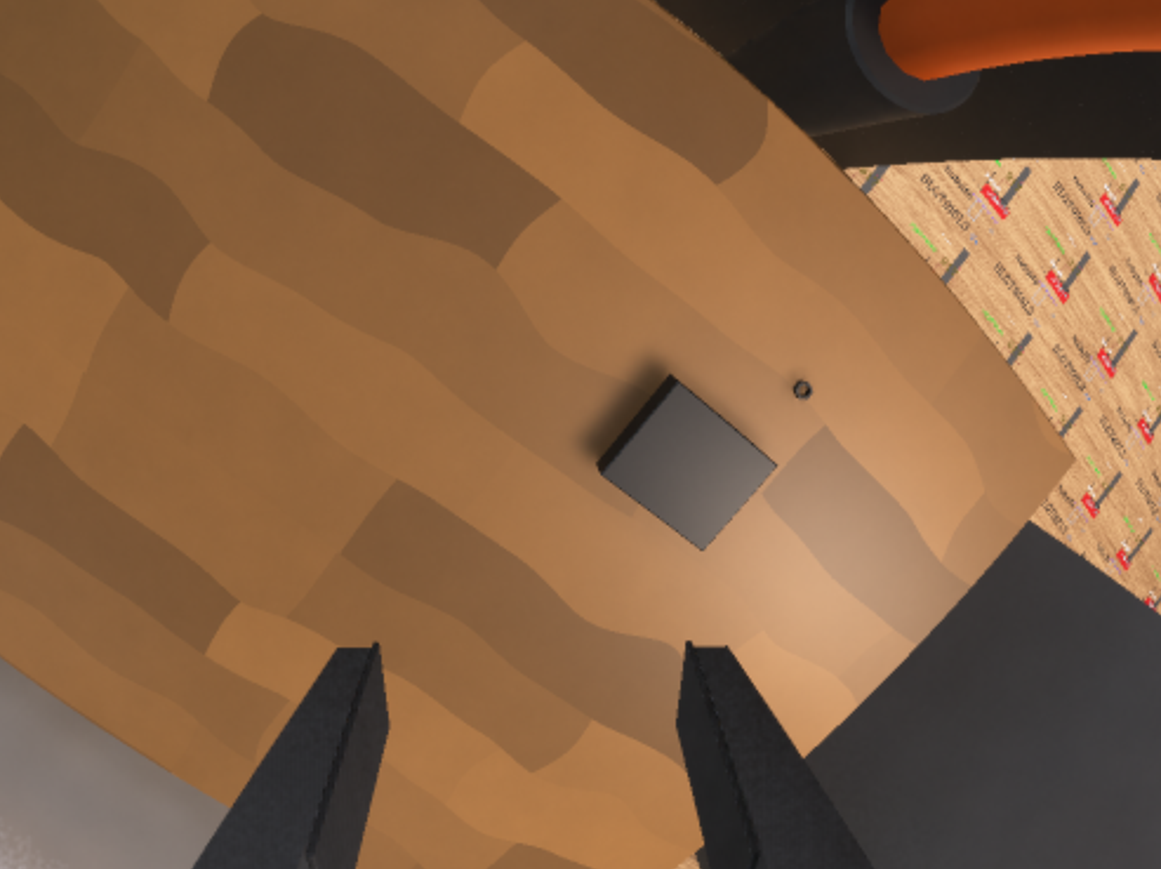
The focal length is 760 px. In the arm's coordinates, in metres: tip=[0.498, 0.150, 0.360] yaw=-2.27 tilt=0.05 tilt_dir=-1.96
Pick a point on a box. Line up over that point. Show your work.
Box: at (686, 462)
Going straight down, the gripper lands at: (501, 342)
Gap right in the image ≈ 0.096 m
Gap up in the image ≈ -0.062 m
Image right, in the arm's axes = (cos(yaw), sin(yaw)) = (cos(-2.27), sin(-2.27)) = (-0.644, -0.765)
Image up, in the arm's axes = (-sin(yaw), cos(yaw)) = (0.765, -0.644)
Move = gap right × image right + gap up × image up = 0.096 × (-0.644, -0.765) + (-0.062) × (0.765, -0.644) = (-0.109, -0.034) m
Target = tip + move = (0.498, 0.150) + (-0.109, -0.034) = (0.389, 0.116) m
Length of the move = √((-0.109)² + (-0.034)²) = 0.114 m
Already lined up (within 0.02 m)? 0.114 ≥ 0.02, so no
